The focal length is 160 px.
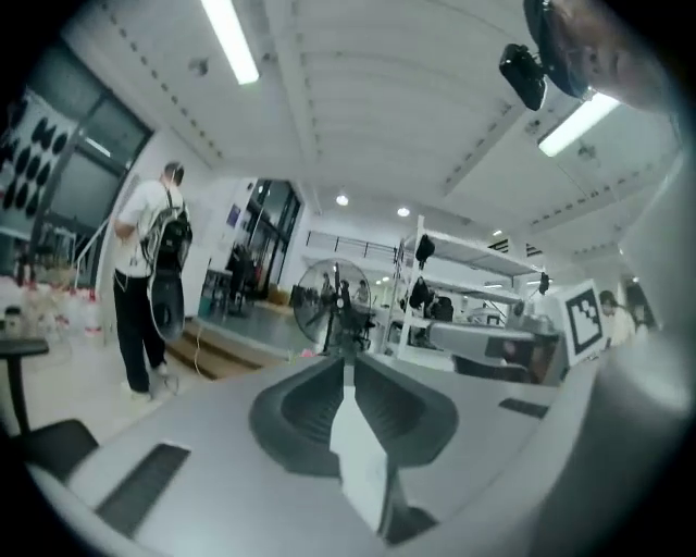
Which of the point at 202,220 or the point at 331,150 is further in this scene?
the point at 202,220

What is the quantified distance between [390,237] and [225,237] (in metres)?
5.600

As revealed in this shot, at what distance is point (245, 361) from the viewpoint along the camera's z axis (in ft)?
5.001

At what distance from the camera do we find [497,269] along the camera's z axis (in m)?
1.837

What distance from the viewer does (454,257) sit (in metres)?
1.912

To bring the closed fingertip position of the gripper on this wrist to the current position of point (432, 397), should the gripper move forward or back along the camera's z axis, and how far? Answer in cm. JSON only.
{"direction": "back", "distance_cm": 5.5}

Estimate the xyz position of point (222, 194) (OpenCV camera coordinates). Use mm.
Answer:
(-2379, -1536, 2506)

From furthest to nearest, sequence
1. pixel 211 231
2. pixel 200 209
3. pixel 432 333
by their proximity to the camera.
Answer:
pixel 211 231 > pixel 200 209 > pixel 432 333

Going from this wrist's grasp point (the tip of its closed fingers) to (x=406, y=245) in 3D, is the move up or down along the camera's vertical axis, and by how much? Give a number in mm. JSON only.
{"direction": "up", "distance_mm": 413}

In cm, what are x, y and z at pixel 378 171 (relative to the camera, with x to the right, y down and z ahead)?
(45.5, -147.5, 209.7)

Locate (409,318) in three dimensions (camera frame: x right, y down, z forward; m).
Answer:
(0.537, 0.377, 1.338)

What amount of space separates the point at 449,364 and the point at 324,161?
9.681 feet

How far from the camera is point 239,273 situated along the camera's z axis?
3.332m

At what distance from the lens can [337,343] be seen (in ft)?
4.834

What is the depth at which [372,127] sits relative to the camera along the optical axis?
1430mm

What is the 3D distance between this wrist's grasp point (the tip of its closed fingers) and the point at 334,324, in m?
1.432

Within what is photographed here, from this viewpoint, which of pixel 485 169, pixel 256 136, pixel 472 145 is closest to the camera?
pixel 472 145

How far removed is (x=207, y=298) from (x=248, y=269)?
135.4 centimetres

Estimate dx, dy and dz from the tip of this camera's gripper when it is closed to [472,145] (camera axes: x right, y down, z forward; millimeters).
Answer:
(1344, -1451, 1121)

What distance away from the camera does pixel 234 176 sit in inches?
88.84

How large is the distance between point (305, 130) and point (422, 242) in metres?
1.744

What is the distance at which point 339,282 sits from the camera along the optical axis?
1464 millimetres

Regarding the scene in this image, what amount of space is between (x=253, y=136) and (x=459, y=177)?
276.8 centimetres

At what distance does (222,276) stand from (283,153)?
258.7 centimetres

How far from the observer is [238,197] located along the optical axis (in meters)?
2.995

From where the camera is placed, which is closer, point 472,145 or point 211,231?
point 472,145

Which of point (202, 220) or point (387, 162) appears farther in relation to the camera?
point (202, 220)
